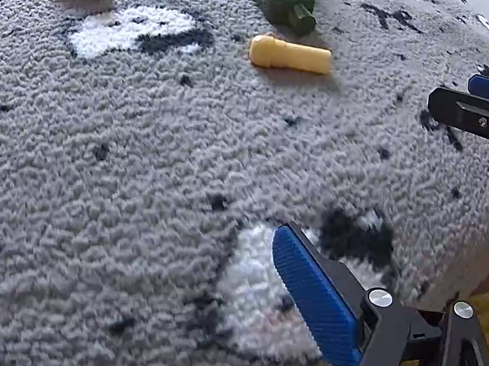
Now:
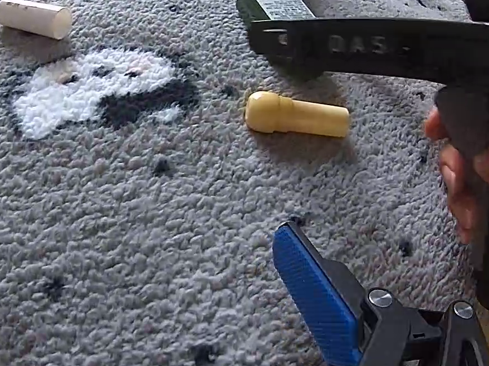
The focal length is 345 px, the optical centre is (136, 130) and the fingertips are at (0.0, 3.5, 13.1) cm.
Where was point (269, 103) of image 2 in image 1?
[267, 43]
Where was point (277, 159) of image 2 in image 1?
[274, 83]
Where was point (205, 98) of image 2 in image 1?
[218, 41]
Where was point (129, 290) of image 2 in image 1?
[160, 155]
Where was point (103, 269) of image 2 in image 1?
[140, 139]
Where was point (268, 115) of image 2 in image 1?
[266, 51]
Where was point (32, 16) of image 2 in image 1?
out of view
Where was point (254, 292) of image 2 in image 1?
[257, 163]
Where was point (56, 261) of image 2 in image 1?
[104, 133]
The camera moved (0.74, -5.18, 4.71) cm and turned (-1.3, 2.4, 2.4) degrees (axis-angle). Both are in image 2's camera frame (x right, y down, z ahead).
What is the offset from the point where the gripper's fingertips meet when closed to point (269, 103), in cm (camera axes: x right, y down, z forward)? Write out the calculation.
In image 1: (267, 43)
Lens distortion: too large to triangulate
Estimated depth: about 16.1 cm
Right of the camera: about 6.6 cm
Down from the camera: about -1.4 cm
Offset = (right, down, depth) - fingertips = (6.6, -1.4, 16.1) - (0.0, 3.5, 13.1) = (6.6, -4.9, 3.0) cm
Between the fingers? no
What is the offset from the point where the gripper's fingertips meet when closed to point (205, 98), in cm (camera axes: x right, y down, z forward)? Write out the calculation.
In image 1: (218, 41)
Lens distortion: too large to triangulate
Estimated depth: about 17.9 cm
Right of the camera = (x - centre x) * depth / focal length = (205 - 136) * 17.9 / 345 = 3.6 cm
Down from the camera = (y - centre y) * depth / focal length = (98 - 130) * 17.9 / 345 = -1.7 cm
Offset = (right, down, depth) - fingertips = (3.6, -1.7, 17.9) - (0.0, 3.5, 13.1) = (3.6, -5.2, 4.8) cm
Between the fingers? no
